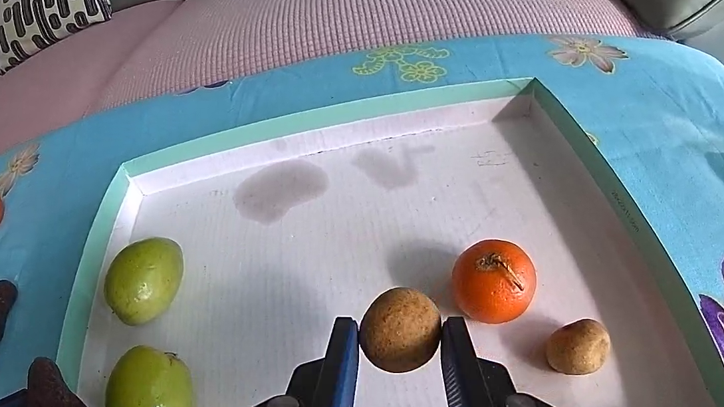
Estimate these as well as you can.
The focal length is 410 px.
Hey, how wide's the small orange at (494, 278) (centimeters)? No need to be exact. About 3 cm
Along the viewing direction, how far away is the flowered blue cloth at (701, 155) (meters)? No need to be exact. About 0.22 m
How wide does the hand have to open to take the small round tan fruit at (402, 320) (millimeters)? About 24 mm
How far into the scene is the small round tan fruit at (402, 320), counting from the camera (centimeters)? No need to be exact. About 12 cm
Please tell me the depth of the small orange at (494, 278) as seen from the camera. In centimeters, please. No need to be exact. About 15 cm
